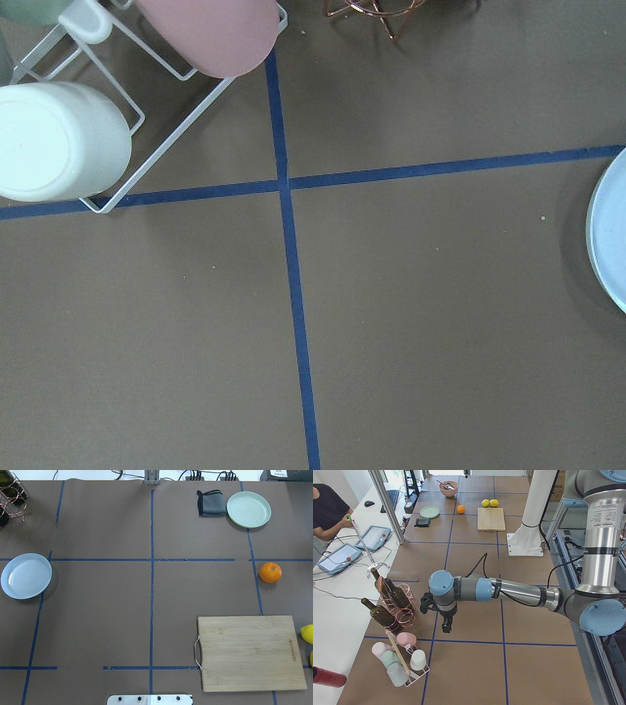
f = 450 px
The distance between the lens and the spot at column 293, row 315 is 38.5 centimeters.
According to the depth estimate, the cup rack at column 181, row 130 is 37.6 centimeters from the camera.
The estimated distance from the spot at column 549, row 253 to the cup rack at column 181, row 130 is 33.0 centimeters.
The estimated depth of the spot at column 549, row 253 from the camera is 39.4 centimeters.
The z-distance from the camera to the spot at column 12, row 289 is 37.4 centimeters.
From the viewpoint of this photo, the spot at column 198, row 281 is 38.1 centimeters away.
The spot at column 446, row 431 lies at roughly 39.2 centimeters from the camera.
